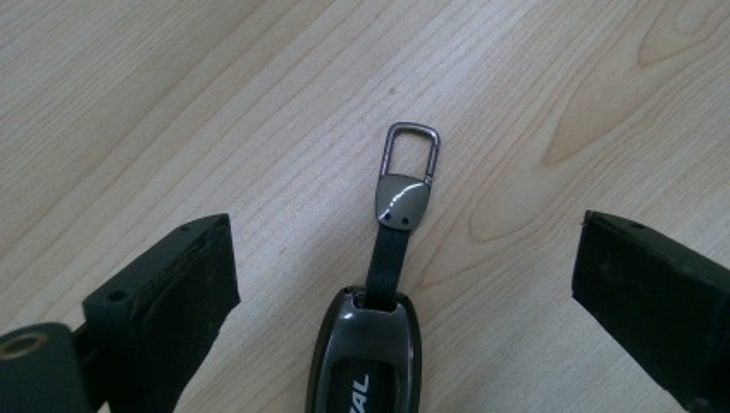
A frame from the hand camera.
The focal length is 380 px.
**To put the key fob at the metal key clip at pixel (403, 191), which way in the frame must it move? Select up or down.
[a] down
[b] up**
b

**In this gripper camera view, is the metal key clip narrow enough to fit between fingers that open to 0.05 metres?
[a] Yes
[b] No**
a

